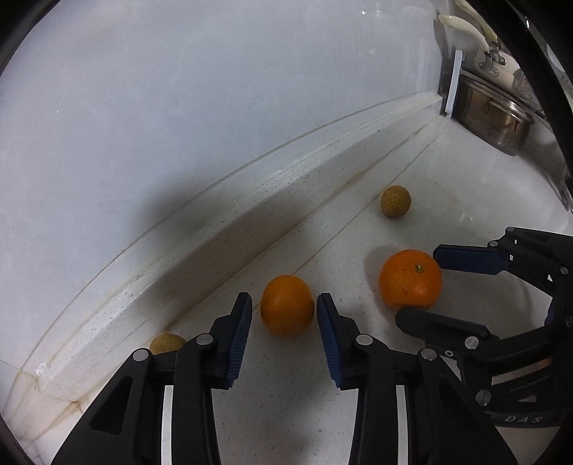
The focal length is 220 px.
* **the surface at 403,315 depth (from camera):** 10.3 centimeters
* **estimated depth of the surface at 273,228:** 15.5 centimeters
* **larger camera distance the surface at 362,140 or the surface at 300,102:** The surface at 362,140
